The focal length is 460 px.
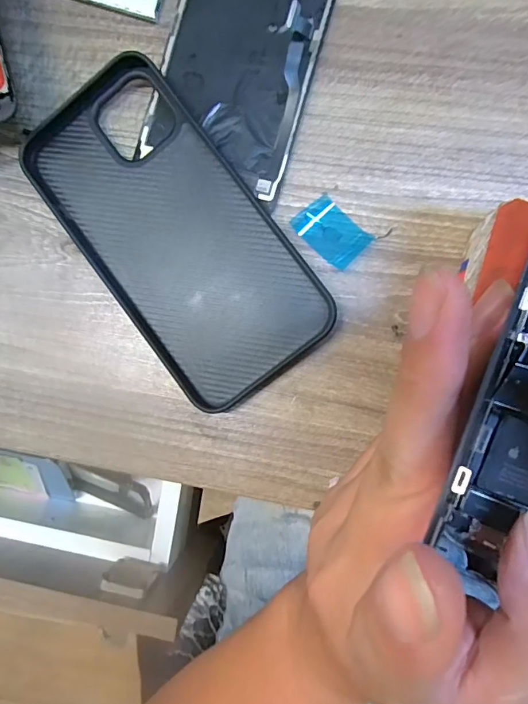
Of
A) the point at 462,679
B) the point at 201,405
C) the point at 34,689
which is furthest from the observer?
the point at 34,689

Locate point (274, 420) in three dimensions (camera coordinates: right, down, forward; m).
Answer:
(0.005, 0.033, 0.222)

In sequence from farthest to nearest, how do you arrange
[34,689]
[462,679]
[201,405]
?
1. [34,689]
2. [201,405]
3. [462,679]

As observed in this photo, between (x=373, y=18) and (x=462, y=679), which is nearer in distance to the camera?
(x=462, y=679)

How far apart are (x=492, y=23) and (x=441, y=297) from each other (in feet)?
0.638

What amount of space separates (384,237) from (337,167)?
4.1 cm

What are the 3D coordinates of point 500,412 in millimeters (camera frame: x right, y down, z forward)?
(87, 22, 168)

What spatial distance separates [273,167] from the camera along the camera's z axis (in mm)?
222

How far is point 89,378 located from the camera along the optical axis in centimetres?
23.0

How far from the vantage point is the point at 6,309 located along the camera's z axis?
23.4 cm

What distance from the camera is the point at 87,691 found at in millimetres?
1005

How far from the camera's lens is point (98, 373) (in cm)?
23.0

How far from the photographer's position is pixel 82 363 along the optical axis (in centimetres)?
23.0

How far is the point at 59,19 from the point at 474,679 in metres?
0.337

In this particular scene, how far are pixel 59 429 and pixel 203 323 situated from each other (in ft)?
0.297

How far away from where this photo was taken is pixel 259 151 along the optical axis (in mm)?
223

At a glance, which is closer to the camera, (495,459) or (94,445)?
(495,459)

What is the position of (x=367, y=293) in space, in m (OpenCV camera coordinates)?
(0.049, -0.028, 0.218)

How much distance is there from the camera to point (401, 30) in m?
0.220

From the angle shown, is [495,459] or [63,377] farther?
[63,377]

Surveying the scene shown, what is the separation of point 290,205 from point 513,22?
13.4 centimetres

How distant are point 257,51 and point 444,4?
0.297ft

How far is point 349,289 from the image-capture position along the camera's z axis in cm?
21.9
